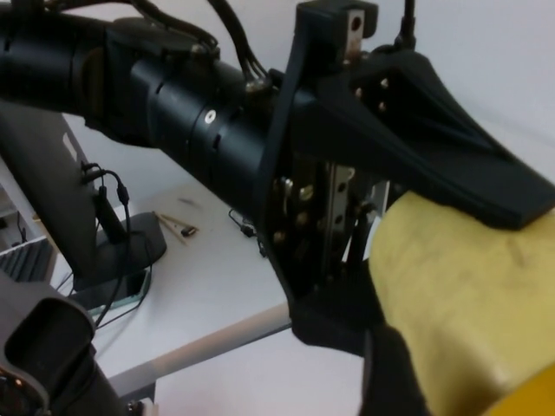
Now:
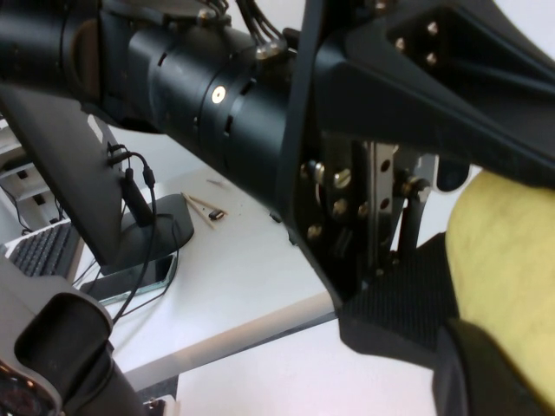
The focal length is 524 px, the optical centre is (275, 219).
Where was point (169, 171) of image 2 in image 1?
[141, 191]
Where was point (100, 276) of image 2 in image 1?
[73, 292]
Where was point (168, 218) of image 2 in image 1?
[141, 235]
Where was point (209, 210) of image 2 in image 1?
[181, 227]
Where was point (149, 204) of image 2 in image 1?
[122, 221]
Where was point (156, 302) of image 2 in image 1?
[131, 315]
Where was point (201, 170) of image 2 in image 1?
[172, 189]
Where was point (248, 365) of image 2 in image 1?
[223, 368]
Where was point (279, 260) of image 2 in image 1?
[250, 271]
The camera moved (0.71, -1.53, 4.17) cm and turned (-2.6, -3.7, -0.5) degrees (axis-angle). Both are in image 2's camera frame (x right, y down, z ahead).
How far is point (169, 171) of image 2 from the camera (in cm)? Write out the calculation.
Match in image 1: (141, 191)
Lens distortion: small
Corrected for the turn = (141, 191) rotated by (2.6, 3.7, 0.5) degrees = (176, 167)
Shift in x = 176 - 169 = 7 px, too small to triangulate
Depth ≈ 114.4 cm
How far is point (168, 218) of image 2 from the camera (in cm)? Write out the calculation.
Match in image 1: (141, 235)
Lens distortion: small
Corrected for the turn = (141, 235) rotated by (2.6, 3.7, 0.5) degrees = (177, 210)
Shift in x = 177 - 168 = 9 px, too small to triangulate
Depth ≈ 94.6 cm
